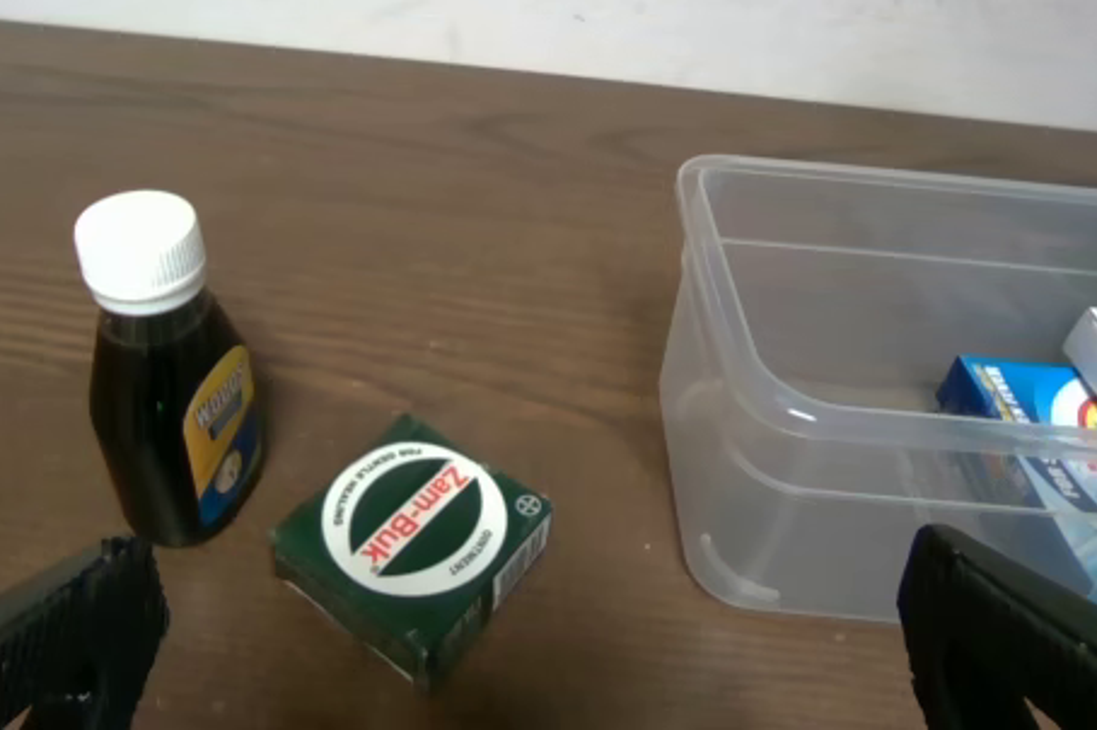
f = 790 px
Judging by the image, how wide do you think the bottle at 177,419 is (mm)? Something like 43mm.
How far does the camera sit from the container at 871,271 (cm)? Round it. Approximately 31cm.
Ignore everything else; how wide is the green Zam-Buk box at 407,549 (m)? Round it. Something like 0.06m.
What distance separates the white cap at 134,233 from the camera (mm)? About 201mm from the camera.
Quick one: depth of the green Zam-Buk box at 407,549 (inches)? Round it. Somewhere near 9in.
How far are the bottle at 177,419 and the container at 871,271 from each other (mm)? ~256mm
